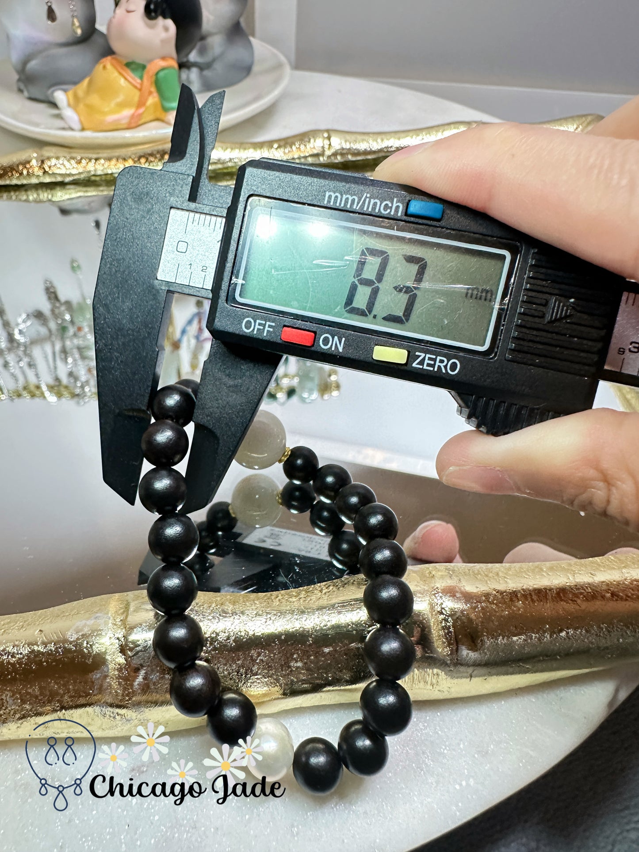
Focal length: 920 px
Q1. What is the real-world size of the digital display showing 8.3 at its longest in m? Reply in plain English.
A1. Approximately 0.043 meters.

